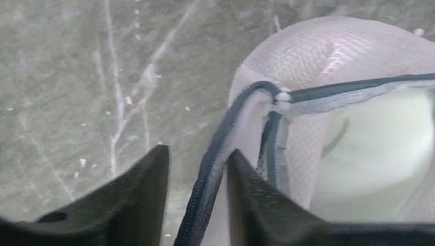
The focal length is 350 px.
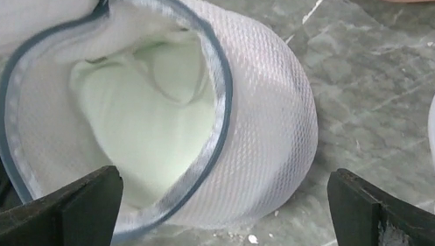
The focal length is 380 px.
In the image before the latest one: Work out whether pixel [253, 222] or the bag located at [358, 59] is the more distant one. bag located at [358, 59]
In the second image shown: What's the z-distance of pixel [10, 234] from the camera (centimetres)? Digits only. 8
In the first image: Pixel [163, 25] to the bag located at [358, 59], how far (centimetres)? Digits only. 15
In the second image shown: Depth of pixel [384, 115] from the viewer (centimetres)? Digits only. 27
